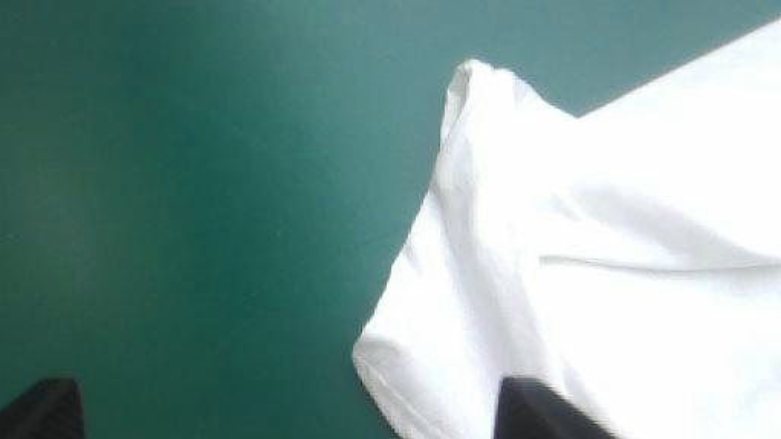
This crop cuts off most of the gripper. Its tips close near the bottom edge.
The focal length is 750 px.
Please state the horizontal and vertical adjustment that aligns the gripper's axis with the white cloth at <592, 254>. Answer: right: 0.154 meters, down: 0.074 meters
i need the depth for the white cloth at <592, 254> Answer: approx. 0.382 meters
